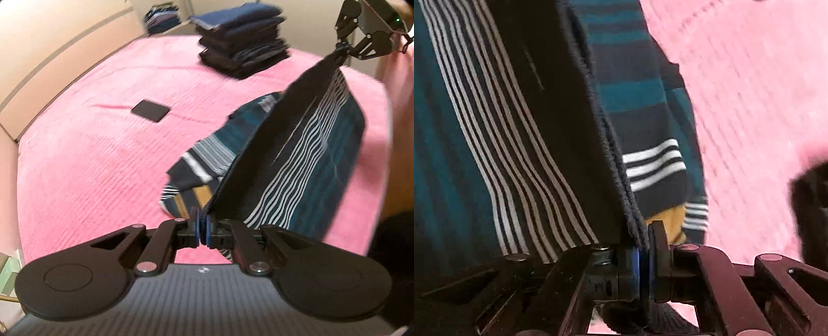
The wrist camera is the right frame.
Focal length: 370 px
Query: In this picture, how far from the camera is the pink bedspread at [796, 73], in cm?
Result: 49.8 cm, roughly.
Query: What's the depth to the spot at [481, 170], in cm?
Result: 29.0 cm or so.
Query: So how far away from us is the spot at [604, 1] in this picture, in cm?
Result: About 36.2 cm.
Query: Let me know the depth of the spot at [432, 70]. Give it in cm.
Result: It's roughly 28.4 cm from the lens.
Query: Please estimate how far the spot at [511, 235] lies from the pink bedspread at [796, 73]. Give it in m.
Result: My estimate is 0.442 m.
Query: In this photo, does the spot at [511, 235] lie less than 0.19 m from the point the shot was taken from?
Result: nope
